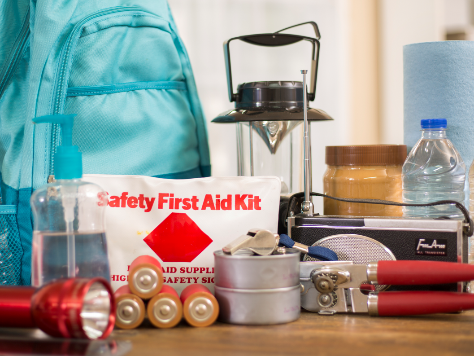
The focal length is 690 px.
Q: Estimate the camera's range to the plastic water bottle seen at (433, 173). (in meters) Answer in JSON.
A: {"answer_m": 0.760}
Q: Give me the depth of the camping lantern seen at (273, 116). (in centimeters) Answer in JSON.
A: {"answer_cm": 75.5}
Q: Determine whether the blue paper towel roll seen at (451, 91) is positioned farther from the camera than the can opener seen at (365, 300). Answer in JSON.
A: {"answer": true}
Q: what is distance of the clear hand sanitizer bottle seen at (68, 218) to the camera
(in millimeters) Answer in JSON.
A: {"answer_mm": 645}
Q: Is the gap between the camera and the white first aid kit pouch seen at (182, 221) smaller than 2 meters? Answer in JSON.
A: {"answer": true}
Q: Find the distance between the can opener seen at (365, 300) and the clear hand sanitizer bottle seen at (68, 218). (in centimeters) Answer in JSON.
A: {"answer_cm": 28.9}
